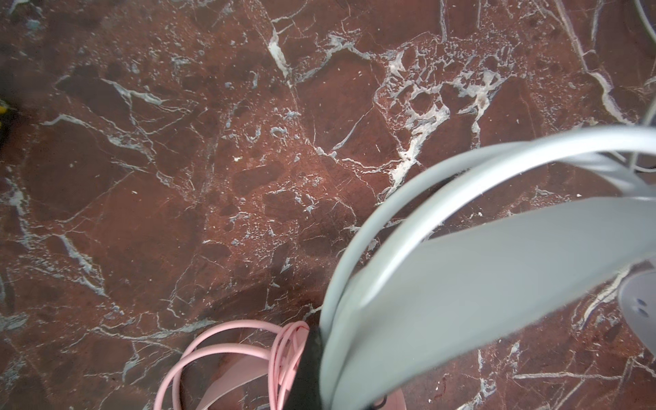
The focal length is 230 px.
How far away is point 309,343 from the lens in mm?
73

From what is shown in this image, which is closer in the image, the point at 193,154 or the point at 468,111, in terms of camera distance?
the point at 193,154

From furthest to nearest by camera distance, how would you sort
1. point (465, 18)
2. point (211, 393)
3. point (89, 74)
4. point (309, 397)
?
point (465, 18) > point (89, 74) > point (211, 393) > point (309, 397)

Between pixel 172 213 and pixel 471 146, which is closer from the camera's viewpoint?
pixel 172 213

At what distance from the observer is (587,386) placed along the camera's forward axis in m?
0.277

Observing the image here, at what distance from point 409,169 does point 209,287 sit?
0.235 m

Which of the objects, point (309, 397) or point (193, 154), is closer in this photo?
point (309, 397)

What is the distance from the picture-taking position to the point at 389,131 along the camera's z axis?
24.2 cm

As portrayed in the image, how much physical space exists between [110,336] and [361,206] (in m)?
0.276

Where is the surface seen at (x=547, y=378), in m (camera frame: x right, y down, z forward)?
(0.261, 0.193, 0.272)

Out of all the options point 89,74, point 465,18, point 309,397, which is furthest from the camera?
point 465,18

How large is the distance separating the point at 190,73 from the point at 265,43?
0.253 ft

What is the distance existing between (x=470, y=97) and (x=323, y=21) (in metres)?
0.172

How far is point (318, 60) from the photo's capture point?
0.232m

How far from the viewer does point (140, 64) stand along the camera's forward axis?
0.217 m

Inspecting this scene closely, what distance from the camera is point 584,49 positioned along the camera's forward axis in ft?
0.851

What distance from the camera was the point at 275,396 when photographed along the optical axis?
0.164m

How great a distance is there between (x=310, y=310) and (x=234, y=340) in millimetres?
82

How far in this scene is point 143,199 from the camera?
0.222 meters

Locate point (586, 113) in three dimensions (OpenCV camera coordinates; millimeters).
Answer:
(296, -97, 263)

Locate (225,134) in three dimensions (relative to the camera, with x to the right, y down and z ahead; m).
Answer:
(-0.101, -0.065, 0.227)

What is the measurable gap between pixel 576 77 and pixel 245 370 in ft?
1.452

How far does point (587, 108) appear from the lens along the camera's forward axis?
10.35 inches
